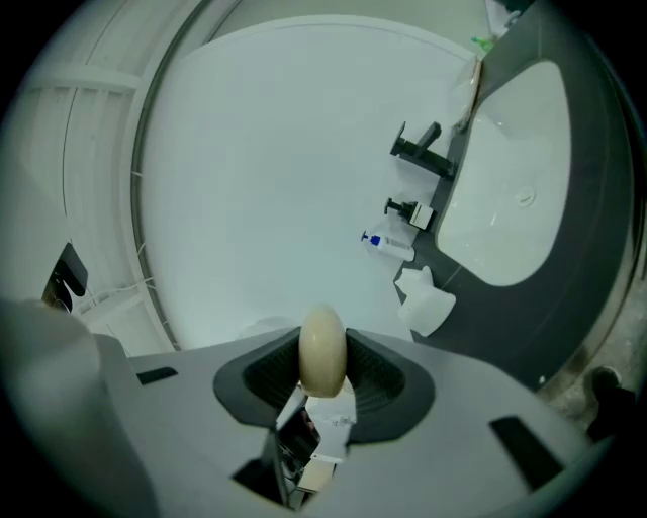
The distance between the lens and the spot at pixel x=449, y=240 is 29.9 cm.
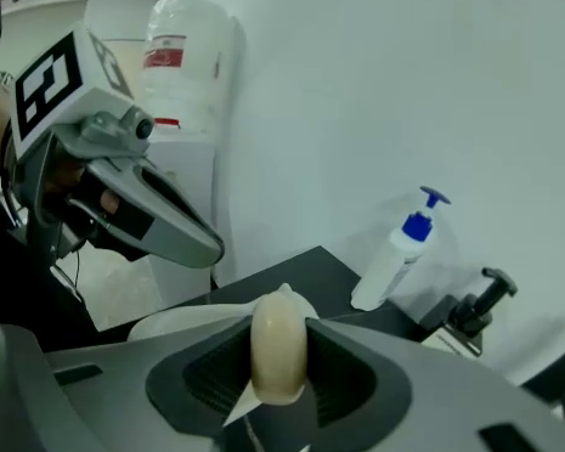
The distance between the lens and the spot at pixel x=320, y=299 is 22.8 cm.
